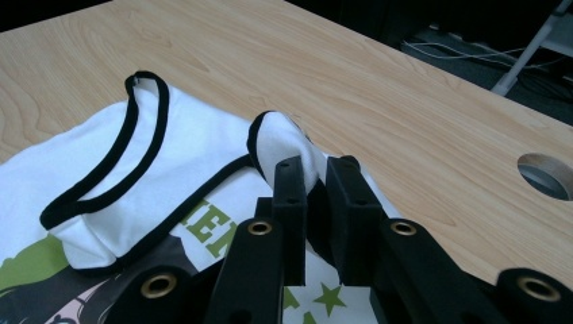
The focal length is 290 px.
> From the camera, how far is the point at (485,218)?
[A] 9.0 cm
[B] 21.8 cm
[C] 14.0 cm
[B]
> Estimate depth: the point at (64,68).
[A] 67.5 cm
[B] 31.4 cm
[B]
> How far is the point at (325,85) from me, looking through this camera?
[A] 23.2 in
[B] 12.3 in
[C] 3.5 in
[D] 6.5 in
[B]
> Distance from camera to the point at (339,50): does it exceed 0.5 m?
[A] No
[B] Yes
[A]
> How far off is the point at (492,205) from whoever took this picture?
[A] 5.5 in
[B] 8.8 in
[B]
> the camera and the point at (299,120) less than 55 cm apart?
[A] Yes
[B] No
[A]
